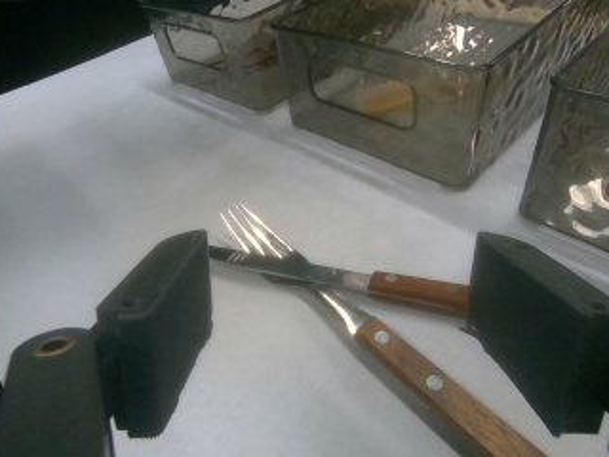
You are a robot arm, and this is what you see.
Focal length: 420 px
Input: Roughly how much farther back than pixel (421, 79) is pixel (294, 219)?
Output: Around 1.4 in, I think.
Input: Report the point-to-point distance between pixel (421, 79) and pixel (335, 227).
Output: roughly 3.6 in
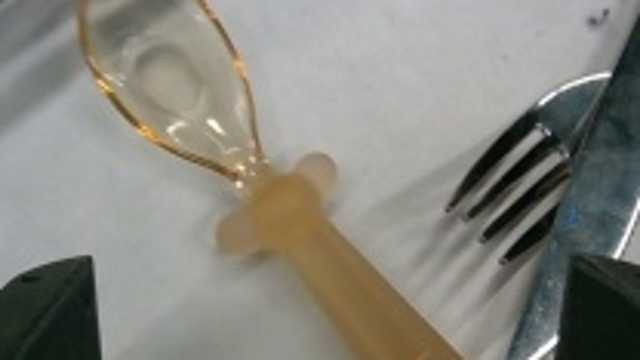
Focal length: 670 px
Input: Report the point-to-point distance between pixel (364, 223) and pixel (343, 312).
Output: roughly 0.9 in
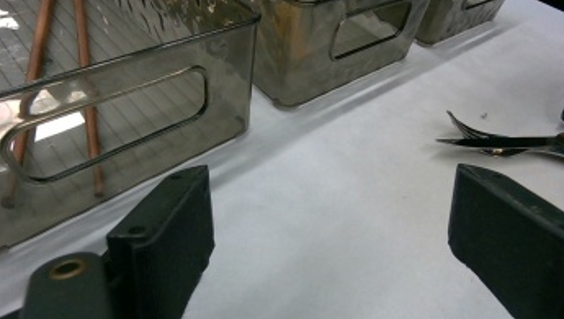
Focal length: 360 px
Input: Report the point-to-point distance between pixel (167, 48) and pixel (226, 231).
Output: roughly 3.5 in
